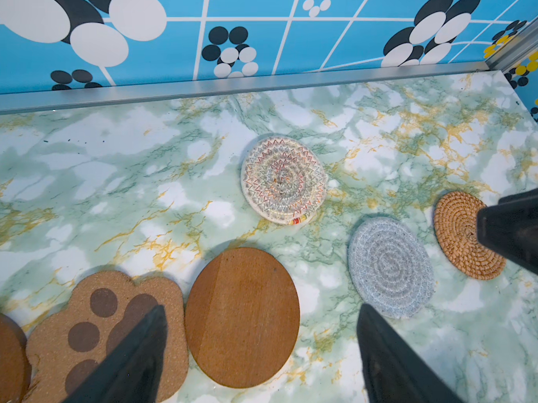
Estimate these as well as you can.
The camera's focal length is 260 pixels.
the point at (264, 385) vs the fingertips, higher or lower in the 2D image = lower
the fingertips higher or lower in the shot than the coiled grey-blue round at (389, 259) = lower
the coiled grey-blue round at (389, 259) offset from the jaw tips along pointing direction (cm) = 16.6
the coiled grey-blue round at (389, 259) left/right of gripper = right
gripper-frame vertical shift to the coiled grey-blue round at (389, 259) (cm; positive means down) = 13.7
